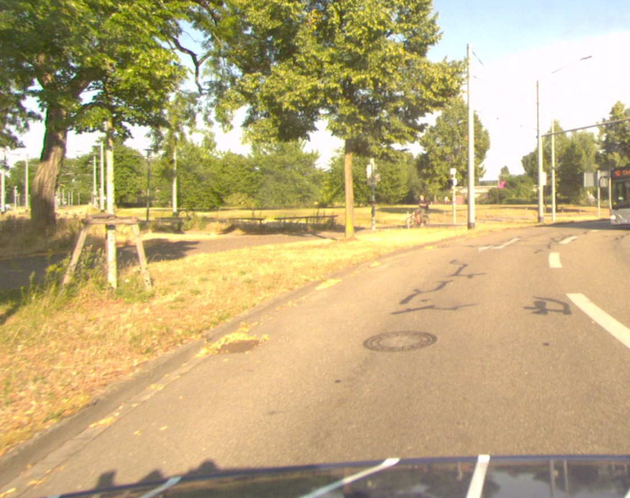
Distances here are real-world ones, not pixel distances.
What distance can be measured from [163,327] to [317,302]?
7.81 ft

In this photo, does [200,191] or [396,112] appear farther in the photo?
[200,191]

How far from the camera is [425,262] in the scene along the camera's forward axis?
13.2m

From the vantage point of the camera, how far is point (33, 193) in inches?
822

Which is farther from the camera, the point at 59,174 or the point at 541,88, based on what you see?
the point at 541,88

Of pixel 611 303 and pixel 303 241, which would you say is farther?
pixel 303 241

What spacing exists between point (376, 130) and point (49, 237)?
10794 millimetres

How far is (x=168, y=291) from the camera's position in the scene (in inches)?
404

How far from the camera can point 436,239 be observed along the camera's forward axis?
18.4 meters

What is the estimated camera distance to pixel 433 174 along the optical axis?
40.2 meters

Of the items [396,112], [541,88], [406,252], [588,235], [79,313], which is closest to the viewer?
[79,313]

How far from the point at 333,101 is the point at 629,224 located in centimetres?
1452

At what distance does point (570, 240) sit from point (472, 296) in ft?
38.5

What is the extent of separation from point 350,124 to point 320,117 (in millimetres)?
1380

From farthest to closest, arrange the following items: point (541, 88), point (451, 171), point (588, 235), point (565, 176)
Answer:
1. point (565, 176)
2. point (451, 171)
3. point (541, 88)
4. point (588, 235)

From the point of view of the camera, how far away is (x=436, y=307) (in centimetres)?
778

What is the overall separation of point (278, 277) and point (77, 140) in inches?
169

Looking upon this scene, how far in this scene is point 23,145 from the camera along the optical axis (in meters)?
27.8

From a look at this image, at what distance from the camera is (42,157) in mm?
20720

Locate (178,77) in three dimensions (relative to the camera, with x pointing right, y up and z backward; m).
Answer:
(-2.09, 2.84, -9.41)

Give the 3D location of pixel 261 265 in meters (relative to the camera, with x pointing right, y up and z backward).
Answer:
(-1.12, -0.38, -13.89)

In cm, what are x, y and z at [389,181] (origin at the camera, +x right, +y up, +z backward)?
(914, 804, -6314)

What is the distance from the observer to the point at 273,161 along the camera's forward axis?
6372 centimetres
